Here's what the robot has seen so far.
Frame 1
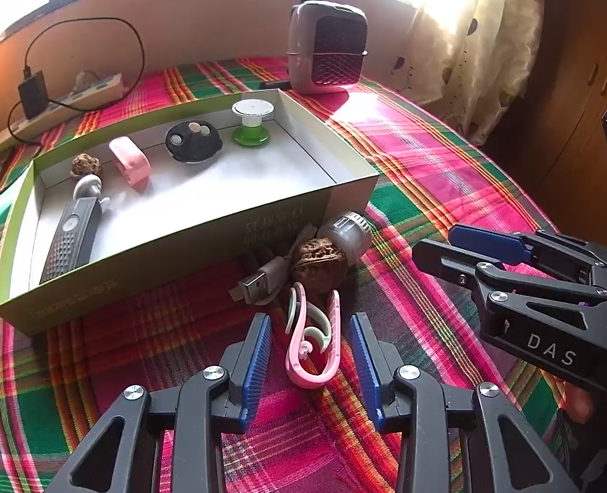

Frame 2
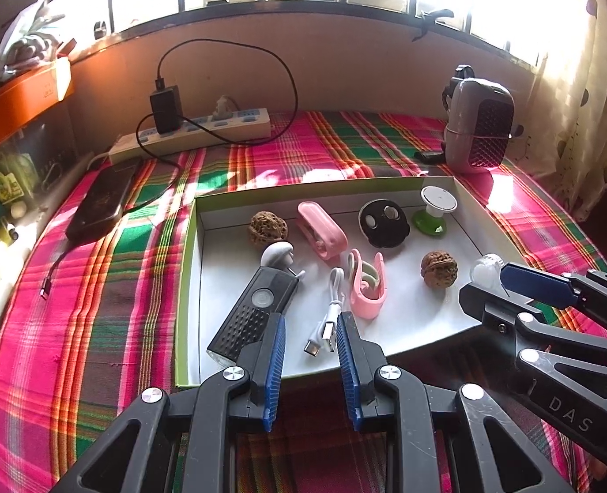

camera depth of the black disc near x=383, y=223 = 20.7 cm
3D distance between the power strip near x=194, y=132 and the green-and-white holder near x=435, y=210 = 32.4 cm
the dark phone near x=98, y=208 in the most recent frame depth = 23.9 cm
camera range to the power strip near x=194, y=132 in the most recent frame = 34.1 cm
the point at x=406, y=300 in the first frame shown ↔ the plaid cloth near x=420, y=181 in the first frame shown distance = 12.9 cm
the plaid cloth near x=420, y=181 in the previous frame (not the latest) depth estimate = 22.8 cm
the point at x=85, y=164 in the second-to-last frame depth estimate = 14.5 cm
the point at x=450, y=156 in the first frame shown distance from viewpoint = 27.7 cm
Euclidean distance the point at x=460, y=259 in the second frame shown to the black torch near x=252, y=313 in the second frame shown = 17.5 cm
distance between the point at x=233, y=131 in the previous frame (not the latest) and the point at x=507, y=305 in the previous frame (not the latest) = 24.2 cm
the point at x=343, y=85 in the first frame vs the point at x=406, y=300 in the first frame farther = the point at x=343, y=85 in the first frame
